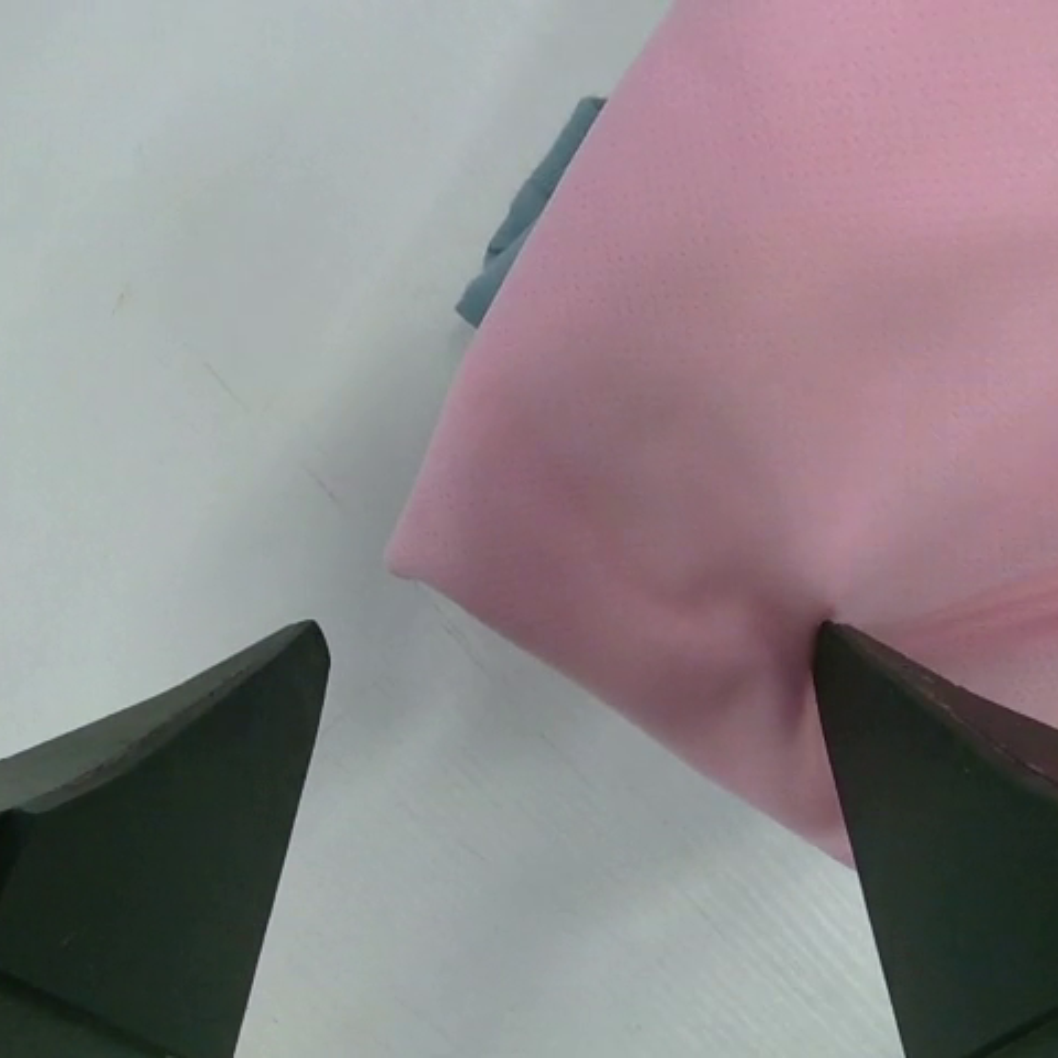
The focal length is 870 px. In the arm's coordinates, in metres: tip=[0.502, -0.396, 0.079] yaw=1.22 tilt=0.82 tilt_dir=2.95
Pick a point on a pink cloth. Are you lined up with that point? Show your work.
Pink cloth: at (882, 329)
Where the gripper would land if lowered straight down: (565, 642)
Offset right in the image ≈ 0.049 m
Offset up in the image ≈ 0.050 m
Image right, in the arm's axes = (cos(yaw), sin(yaw)) = (cos(1.22), sin(1.22)) = (0.344, 0.939)
Image up, in the arm's axes = (-sin(yaw), cos(yaw)) = (-0.939, 0.344)
Move = offset right × image right + offset up × image up = 0.049 × (0.344, 0.939) + 0.050 × (-0.939, 0.344) = (-0.030, 0.063) m
Goal = tip + move = (0.502, -0.396) + (-0.030, 0.063) = (0.472, -0.333) m
Distance to move = √((-0.030)² + 0.063²) = 0.070 m
Lined up (within 0.02 m)? 0.070 ≥ 0.02, so no
